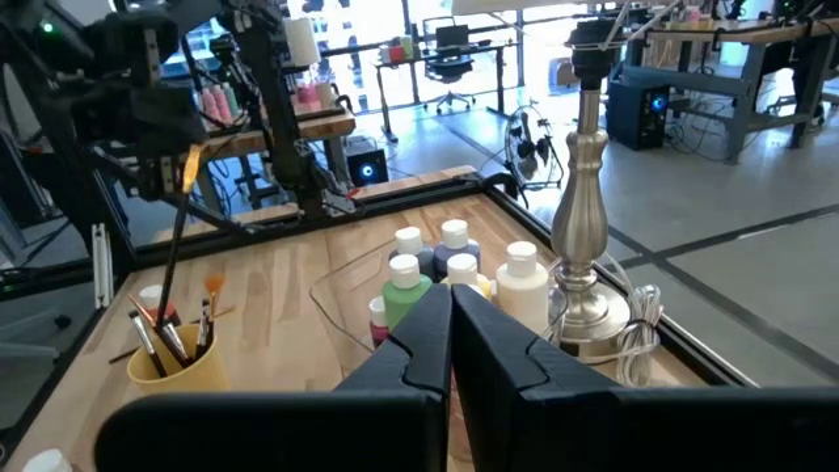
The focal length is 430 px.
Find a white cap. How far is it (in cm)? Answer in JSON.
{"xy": [403, 262], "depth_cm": 39.7}
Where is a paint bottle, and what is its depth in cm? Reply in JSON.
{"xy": [455, 244], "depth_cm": 44.4}
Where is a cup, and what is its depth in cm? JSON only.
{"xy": [202, 378], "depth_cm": 40.9}
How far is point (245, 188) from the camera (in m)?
2.752
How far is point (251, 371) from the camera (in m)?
0.533
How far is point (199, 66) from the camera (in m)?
2.262
